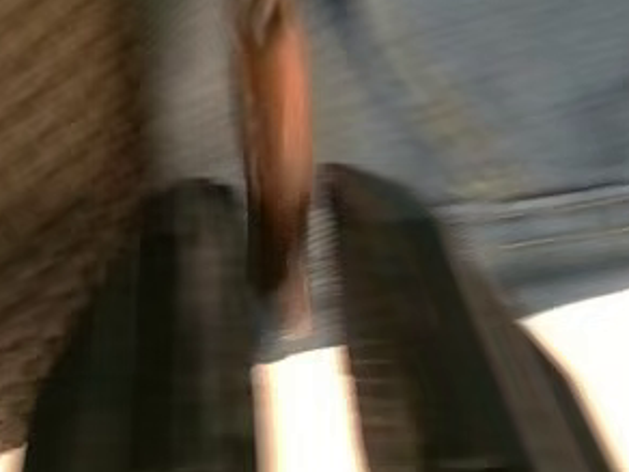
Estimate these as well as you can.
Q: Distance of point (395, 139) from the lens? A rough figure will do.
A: From the lens, point (395, 139) is about 0.18 meters away.
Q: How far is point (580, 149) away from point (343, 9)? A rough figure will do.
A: The Euclidean distance from point (580, 149) to point (343, 9) measures 0.07 meters.
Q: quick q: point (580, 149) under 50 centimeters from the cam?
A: Yes.
